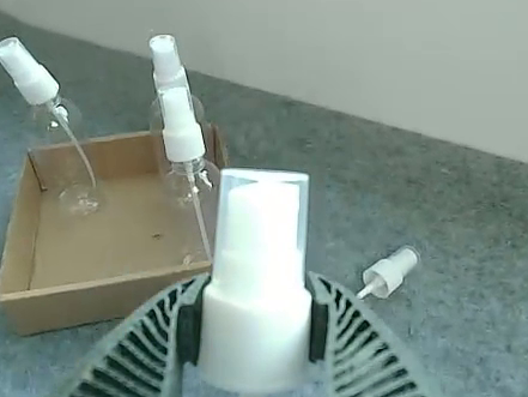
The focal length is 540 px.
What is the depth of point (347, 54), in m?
0.498
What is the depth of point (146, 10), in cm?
58.2
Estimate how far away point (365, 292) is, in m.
0.370
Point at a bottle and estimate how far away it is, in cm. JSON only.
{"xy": [65, 169], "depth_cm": 42.6}
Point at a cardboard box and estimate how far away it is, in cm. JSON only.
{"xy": [72, 271], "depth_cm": 38.9}
